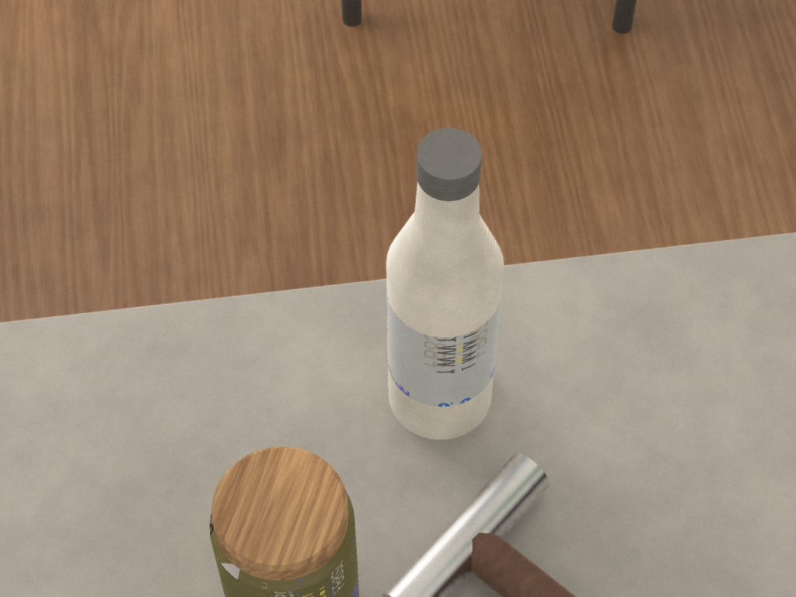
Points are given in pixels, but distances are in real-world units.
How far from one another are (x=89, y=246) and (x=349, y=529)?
4.604 ft

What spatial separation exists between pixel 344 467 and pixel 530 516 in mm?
108

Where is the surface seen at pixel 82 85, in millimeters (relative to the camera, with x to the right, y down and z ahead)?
(-433, -293, 2252)

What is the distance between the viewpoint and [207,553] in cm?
90.2

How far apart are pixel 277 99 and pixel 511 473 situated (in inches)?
55.44

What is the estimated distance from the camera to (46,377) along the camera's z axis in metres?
0.961

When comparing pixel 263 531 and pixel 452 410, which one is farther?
pixel 452 410

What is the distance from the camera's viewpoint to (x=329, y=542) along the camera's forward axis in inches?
29.44

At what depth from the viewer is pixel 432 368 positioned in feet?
2.852

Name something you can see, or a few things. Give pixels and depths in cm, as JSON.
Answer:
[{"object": "jar", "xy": [284, 528], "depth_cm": 75.1}]

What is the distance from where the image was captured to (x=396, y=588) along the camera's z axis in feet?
2.837

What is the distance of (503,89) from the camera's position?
224.5 centimetres

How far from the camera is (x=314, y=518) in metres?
0.754

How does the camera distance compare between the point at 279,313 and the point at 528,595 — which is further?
the point at 279,313

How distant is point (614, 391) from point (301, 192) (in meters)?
1.242

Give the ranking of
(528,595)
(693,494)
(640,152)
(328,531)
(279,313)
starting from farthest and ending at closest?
1. (640,152)
2. (279,313)
3. (693,494)
4. (528,595)
5. (328,531)

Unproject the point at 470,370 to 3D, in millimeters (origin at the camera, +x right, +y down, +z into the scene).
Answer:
(39, 38, 877)

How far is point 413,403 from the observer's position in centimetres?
91.0
